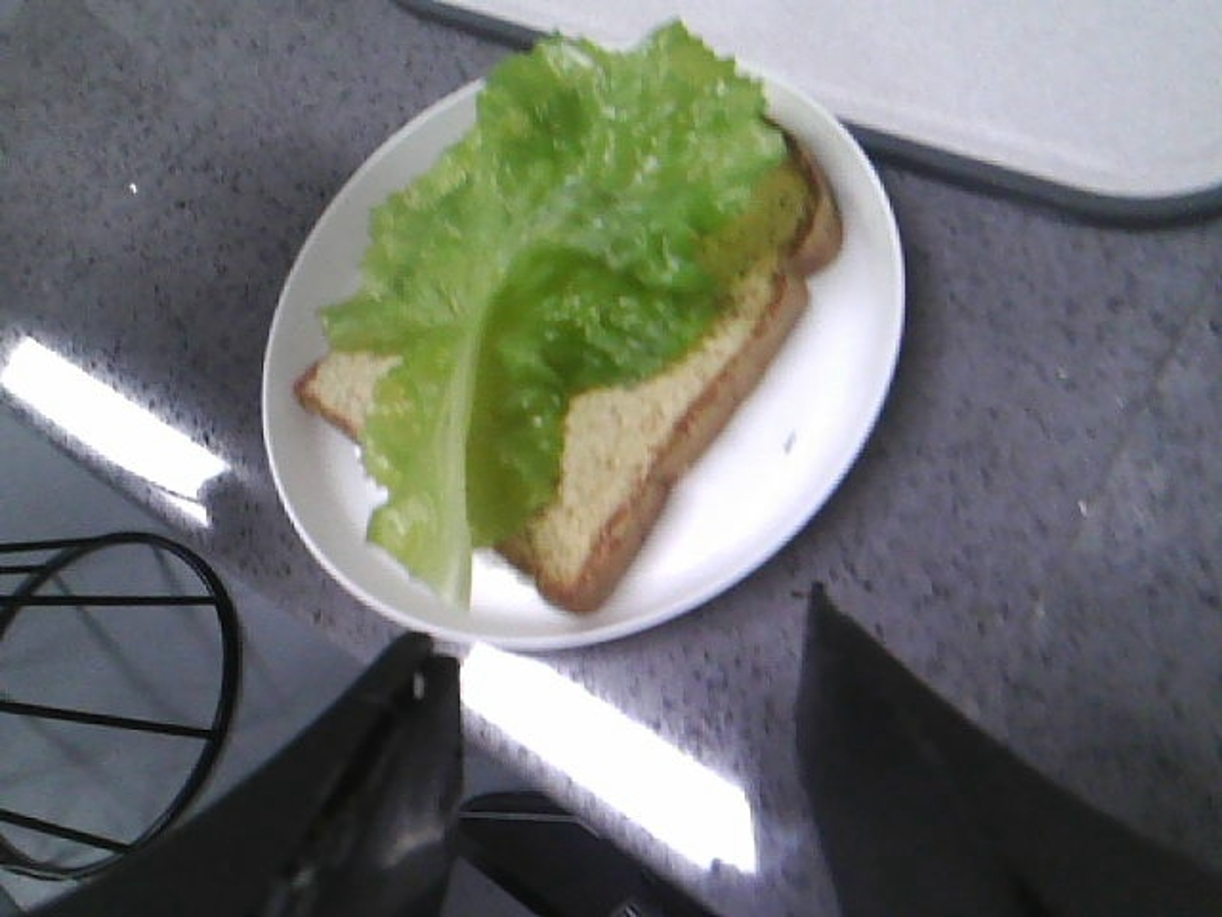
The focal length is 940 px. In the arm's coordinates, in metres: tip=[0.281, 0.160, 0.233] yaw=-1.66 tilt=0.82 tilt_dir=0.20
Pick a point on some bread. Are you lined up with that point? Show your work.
Bread: pixel (634, 438)
Spot straight below the gripper: (781, 766)
Error right in the picture ≈ -0.025 m
Error up in the picture ≈ 0.077 m
Picture right, in the arm's axes = (cos(yaw), sin(yaw)) = (cos(-1.66), sin(-1.66)) = (-0.089, -0.996)
Picture up, in the arm's axes = (-sin(yaw), cos(yaw)) = (0.996, -0.089)
Move = error right × picture right + error up × picture up = -0.025 × (-0.089, -0.996) + 0.077 × (0.996, -0.089) = (0.079, 0.018) m
Target = tip + move = (0.281, 0.160) + (0.079, 0.018) = (0.360, 0.178) m
Distance to move = √(0.079² + 0.018²) = 0.081 m
Lined up (within 0.02 m)? 0.081 ≥ 0.02, so no
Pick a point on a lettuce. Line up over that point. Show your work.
Lettuce: pixel (541, 272)
Spot straight below the gripper: (781, 766)
Error right in the picture ≈ -0.042 m
Error up in the picture ≈ 0.117 m
Picture right, in the arm's axes = (cos(yaw), sin(yaw)) = (cos(-1.66), sin(-1.66)) = (-0.089, -0.996)
Picture up, in the arm's axes = (-sin(yaw), cos(yaw)) = (0.996, -0.089)
Move = error right × picture right + error up × picture up = -0.042 × (-0.089, -0.996) + 0.117 × (0.996, -0.089) = (0.120, 0.031) m
Target = tip + move = (0.281, 0.160) + (0.120, 0.031) = (0.401, 0.191) m
Distance to move = √(0.120² + 0.031²) = 0.124 m
Lined up before moving (within 0.02 m)? 0.124 ≥ 0.02, so no
